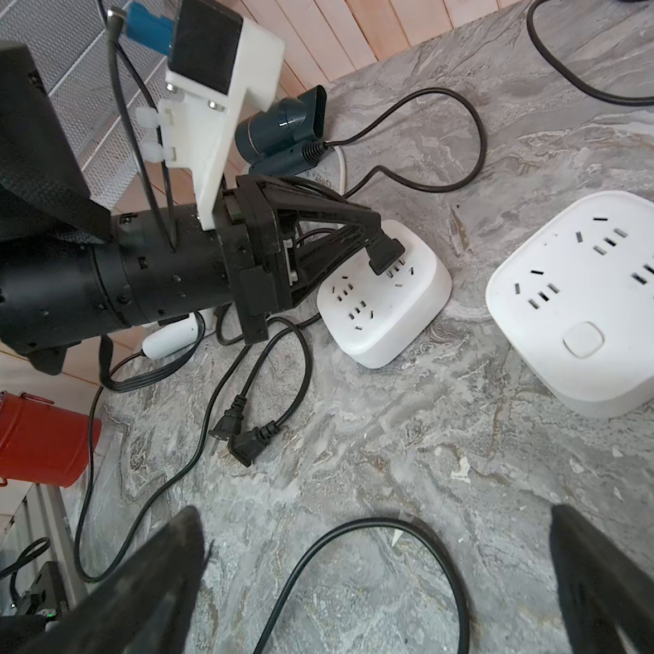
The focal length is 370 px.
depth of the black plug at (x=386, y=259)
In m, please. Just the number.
0.272
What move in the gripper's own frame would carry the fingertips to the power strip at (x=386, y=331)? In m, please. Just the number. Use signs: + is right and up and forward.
[0.004, -0.040, 0.168]
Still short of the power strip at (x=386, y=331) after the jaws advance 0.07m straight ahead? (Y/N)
Y
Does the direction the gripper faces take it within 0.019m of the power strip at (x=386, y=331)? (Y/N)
N
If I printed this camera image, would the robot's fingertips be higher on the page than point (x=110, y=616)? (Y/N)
Y
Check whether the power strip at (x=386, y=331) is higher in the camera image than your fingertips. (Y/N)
Y
